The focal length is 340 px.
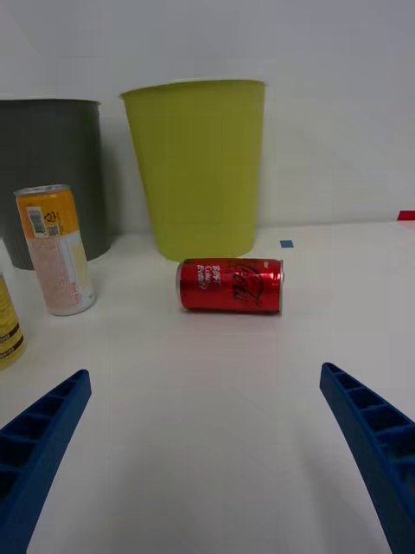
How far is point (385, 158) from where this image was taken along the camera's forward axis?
593mm

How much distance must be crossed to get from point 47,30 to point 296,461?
0.676m

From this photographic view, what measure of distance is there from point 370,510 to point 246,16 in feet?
2.036

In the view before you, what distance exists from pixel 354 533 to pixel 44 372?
243 mm

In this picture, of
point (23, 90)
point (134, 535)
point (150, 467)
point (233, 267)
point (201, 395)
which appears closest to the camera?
point (134, 535)

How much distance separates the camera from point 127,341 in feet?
1.043

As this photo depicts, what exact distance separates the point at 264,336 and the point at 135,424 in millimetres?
139

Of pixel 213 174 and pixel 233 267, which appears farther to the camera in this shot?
pixel 213 174

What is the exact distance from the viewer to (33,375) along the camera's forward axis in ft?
0.916

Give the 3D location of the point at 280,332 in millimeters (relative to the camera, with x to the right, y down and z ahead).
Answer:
(69, 51, 314)

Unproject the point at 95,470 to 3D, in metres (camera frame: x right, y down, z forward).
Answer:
(-0.064, 0.112, 0.195)

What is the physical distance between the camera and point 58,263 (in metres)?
0.345

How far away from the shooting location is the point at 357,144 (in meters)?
0.585

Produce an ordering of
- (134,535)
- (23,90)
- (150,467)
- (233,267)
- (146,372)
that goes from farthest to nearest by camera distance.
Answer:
(23,90) > (233,267) > (146,372) > (150,467) > (134,535)

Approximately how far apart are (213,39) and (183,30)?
48 millimetres

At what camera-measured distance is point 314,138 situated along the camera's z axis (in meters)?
0.584

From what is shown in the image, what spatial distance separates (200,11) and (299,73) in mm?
180

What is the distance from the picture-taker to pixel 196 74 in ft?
1.804

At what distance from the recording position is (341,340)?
0.295 metres

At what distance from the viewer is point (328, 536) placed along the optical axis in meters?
0.156

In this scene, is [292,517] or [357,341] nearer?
[292,517]

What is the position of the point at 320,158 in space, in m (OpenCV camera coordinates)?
(0.202, -0.211, 0.598)

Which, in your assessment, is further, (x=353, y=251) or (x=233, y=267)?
(x=353, y=251)
